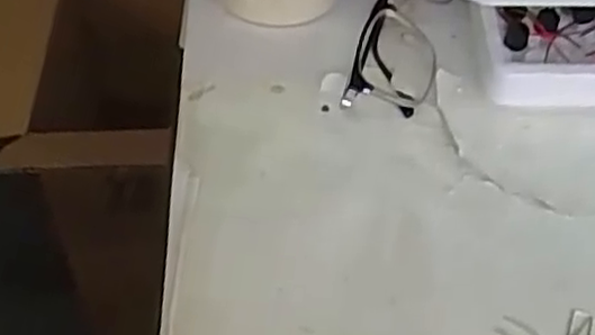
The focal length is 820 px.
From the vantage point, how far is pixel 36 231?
972mm

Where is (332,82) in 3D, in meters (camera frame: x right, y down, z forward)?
(0.017, -0.042, 0.406)

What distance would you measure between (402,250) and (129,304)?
0.687 m

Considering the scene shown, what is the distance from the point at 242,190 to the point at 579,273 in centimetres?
14.8

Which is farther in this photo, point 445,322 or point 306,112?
point 306,112

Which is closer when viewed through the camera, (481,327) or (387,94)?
(481,327)

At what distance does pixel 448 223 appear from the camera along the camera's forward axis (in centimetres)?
34.9

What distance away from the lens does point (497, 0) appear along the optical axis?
0.343 m

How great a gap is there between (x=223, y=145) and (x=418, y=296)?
0.115 m

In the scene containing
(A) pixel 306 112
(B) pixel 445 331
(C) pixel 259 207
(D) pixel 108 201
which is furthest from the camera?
(D) pixel 108 201

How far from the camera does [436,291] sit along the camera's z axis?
12.81 inches

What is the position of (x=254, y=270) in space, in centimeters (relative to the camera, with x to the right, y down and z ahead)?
(-1.7, 4.2, 33.7)

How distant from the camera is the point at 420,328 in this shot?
314mm

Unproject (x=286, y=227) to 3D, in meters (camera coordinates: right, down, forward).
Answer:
(-0.005, 0.026, 0.353)

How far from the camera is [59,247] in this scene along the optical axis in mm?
969

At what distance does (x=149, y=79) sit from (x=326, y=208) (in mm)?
763

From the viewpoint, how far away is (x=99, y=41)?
1.073 meters

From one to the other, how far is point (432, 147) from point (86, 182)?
59.8cm

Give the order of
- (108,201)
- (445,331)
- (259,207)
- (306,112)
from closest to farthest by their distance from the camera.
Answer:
(445,331), (259,207), (306,112), (108,201)

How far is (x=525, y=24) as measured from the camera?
40.4cm

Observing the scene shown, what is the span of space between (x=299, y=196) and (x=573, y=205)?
121 mm

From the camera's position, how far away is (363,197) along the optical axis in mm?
359

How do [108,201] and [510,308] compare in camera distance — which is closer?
[510,308]
